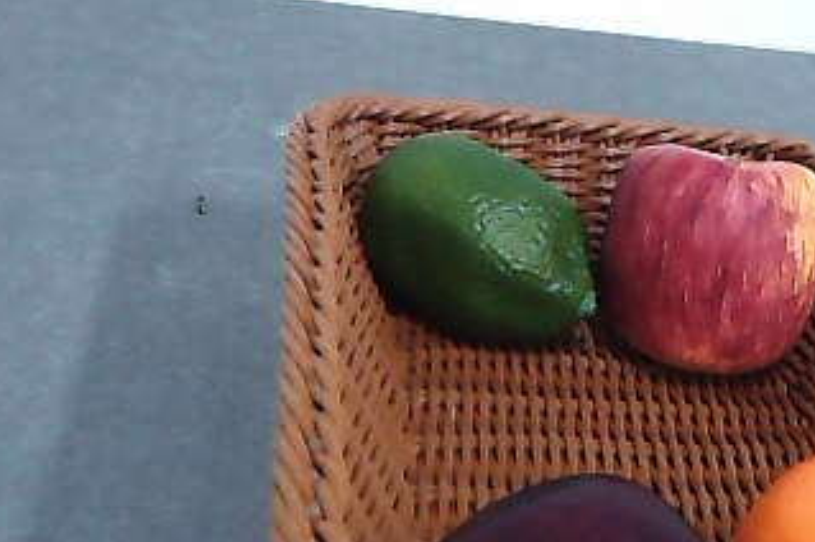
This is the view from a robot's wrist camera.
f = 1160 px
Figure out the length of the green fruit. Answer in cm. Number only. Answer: 8.0
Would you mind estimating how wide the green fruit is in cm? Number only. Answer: 5.6
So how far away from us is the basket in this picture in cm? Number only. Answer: 33.2
